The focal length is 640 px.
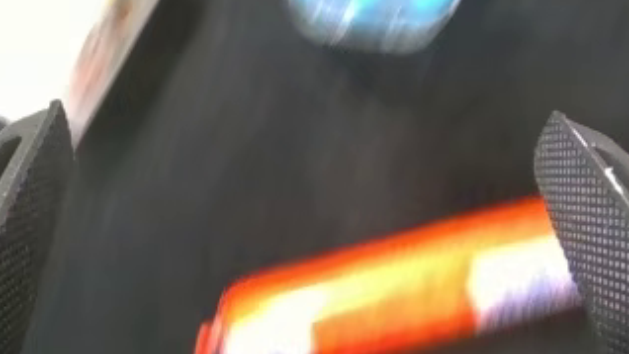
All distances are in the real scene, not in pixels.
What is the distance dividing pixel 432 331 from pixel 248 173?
7.9 centimetres

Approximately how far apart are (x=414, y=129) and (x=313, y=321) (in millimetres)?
74

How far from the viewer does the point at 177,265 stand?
0.217 metres

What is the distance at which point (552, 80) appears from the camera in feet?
0.728

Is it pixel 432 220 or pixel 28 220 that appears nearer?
pixel 28 220

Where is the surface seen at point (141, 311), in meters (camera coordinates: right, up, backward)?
(-0.059, -0.046, -0.215)

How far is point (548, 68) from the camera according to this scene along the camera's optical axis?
22.2 centimetres

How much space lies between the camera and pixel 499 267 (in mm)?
191

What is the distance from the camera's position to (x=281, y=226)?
0.218m

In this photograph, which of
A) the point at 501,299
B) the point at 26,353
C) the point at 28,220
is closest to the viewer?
the point at 28,220

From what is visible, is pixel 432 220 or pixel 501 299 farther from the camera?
pixel 432 220

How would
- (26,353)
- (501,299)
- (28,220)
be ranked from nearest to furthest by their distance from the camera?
1. (28,220)
2. (501,299)
3. (26,353)

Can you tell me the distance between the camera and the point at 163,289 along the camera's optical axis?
8.50 inches

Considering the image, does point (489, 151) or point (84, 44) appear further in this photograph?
point (489, 151)

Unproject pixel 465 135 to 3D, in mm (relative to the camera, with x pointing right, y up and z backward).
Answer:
(50, 14, -220)

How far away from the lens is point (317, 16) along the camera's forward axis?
0.225 m

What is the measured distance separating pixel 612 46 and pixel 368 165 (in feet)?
0.296

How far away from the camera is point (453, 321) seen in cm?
19.2

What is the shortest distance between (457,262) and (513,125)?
56mm

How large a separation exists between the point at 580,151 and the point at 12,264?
96 millimetres

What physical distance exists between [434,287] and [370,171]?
48 mm

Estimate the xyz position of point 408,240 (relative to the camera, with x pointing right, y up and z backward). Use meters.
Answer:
(0.030, -0.021, -0.215)

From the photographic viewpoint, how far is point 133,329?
0.214m
